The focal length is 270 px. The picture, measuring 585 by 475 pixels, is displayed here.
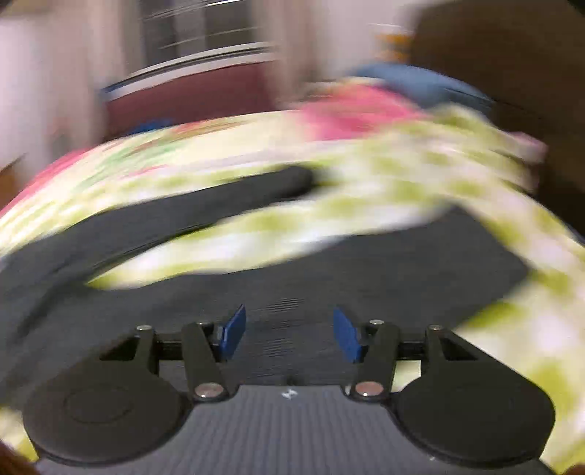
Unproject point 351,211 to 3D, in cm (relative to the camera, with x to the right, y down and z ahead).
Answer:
(8.3, -4.7, 35.4)

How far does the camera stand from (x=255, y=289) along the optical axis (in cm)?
26.7

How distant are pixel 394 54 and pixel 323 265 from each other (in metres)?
1.349

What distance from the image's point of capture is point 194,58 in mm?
1789

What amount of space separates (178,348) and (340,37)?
2411 mm

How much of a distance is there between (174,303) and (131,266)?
11.9 cm

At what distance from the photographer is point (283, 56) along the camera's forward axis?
1664 mm

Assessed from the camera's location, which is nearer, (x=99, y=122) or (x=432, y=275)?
(x=432, y=275)

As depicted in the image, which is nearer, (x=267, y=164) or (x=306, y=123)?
(x=267, y=164)

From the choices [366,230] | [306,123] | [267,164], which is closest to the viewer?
[366,230]

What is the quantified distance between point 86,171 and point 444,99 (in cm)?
112.5

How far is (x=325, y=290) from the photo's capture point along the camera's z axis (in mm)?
256

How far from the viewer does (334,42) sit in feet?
5.704

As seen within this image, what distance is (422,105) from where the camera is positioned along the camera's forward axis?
0.499m

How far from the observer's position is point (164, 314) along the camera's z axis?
234 millimetres

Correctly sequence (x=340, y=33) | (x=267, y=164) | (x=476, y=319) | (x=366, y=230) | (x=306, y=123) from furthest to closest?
(x=340, y=33) → (x=306, y=123) → (x=267, y=164) → (x=366, y=230) → (x=476, y=319)

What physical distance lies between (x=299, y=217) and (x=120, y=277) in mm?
252

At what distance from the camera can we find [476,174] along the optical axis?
38.7 cm

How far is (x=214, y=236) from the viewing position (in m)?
0.352

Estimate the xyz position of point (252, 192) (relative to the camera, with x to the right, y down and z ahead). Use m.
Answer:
(-0.061, -0.090, 0.446)

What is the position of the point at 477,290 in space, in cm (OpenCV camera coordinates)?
(18.6, 4.3, 22.1)

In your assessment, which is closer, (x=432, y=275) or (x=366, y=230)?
(x=432, y=275)

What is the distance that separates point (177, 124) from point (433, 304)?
219.2 centimetres
